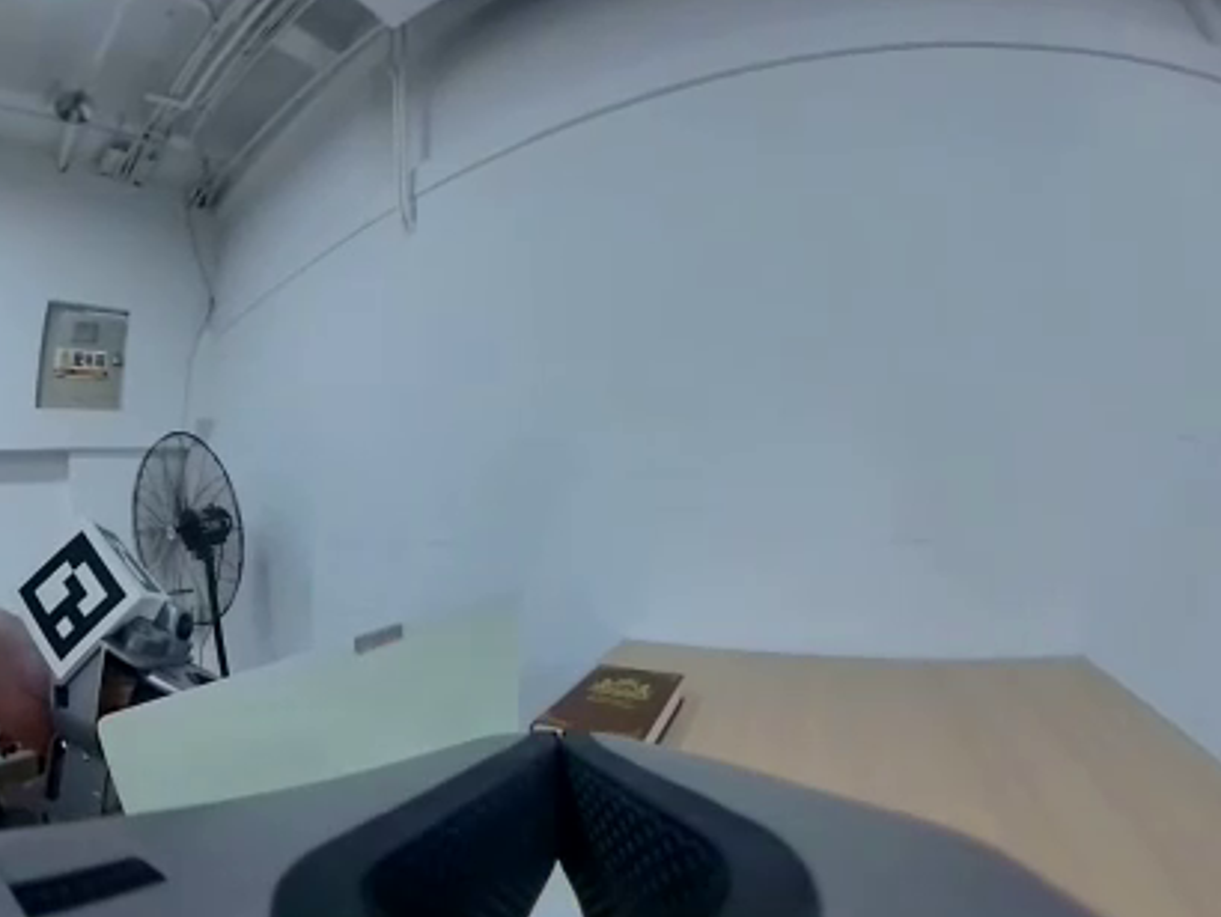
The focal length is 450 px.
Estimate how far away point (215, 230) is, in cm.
204.5
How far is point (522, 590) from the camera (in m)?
1.17
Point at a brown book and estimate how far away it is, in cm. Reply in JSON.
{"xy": [629, 704], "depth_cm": 61.4}
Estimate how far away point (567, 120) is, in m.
1.02
